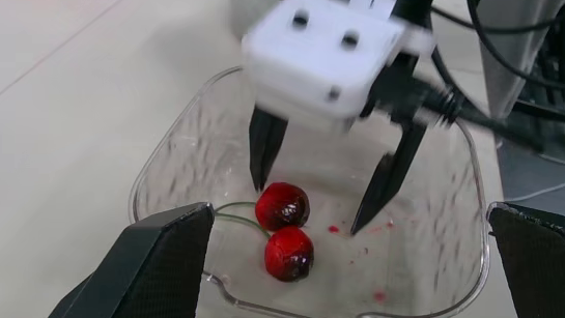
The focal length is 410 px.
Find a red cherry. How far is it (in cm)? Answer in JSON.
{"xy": [289, 250], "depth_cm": 22.8}
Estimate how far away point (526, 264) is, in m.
0.085
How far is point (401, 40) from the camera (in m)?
0.154
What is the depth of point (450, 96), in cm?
14.4
